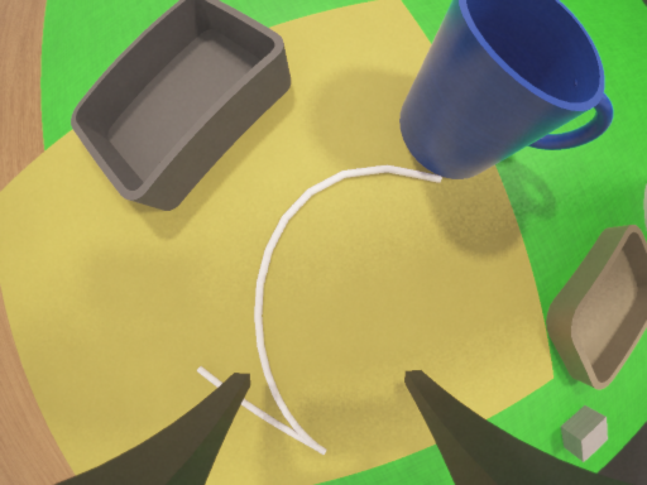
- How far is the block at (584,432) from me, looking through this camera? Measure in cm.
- Roughly 14.3 cm.
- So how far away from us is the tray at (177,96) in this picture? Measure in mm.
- Maybe 178 mm.
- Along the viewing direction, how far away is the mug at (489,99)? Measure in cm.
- Roughly 9.1 cm.
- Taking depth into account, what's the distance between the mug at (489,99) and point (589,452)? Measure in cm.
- The distance is about 26.5 cm.
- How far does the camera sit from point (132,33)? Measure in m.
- Looks like 0.189 m.
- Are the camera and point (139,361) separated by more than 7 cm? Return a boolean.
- True
